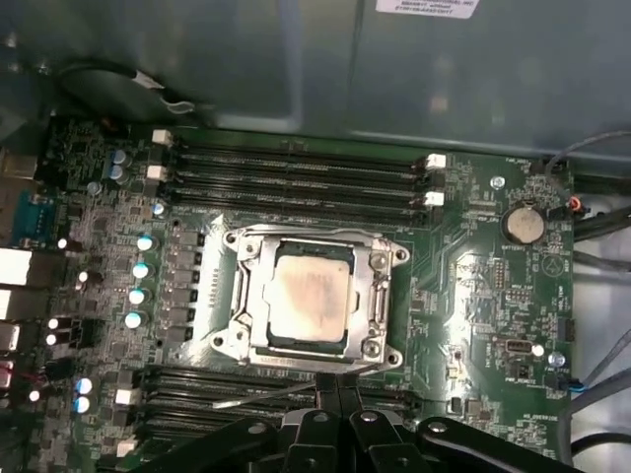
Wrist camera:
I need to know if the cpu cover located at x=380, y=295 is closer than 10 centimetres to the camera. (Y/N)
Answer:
N
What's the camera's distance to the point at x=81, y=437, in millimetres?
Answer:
204 millimetres
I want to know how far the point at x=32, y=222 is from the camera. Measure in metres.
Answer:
0.209 metres
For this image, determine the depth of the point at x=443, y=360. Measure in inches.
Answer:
8.2 inches
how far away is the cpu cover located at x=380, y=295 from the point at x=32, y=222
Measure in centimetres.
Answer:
19.1 centimetres
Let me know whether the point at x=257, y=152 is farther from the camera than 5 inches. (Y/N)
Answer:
Y
